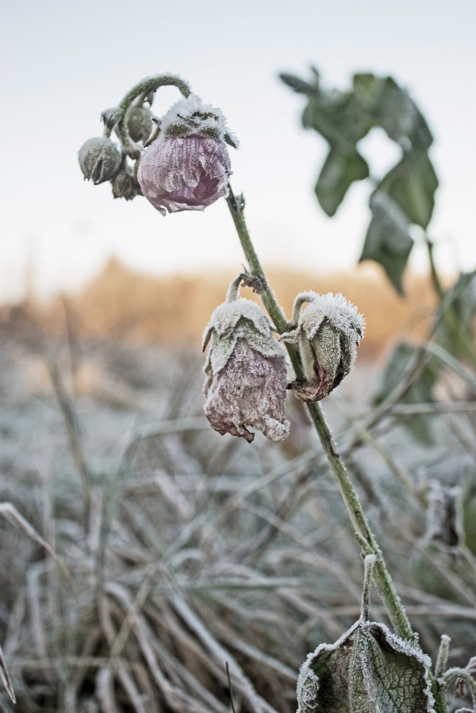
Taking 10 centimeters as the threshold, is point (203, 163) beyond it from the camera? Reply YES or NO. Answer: YES
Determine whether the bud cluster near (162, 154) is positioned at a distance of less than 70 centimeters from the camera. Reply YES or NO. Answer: YES
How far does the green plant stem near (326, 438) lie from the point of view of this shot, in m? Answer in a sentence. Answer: The green plant stem near (326, 438) lies at roughly 0.303 meters from the camera.
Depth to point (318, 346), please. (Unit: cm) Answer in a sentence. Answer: In this image, the depth of point (318, 346) is roughly 29.1 centimeters.
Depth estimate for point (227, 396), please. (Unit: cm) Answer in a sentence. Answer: The distance between the lens and point (227, 396) is 29.3 centimeters.
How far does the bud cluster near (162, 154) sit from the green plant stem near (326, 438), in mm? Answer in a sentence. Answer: A string stretched from the green plant stem near (326, 438) to the bud cluster near (162, 154) would measure 114 millimeters.
